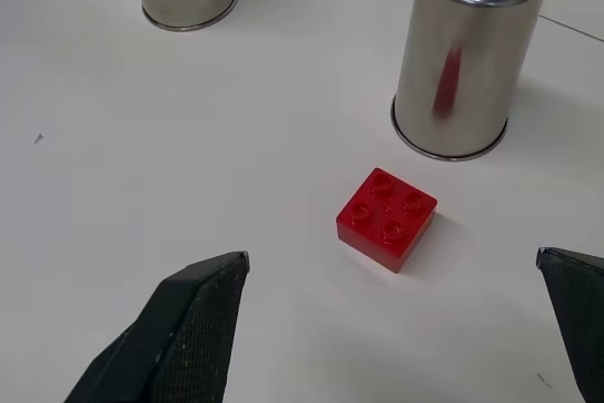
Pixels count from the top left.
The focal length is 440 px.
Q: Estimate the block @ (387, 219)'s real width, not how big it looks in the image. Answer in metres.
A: about 0.034 m
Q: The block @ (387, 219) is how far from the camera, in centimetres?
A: about 18.3 cm
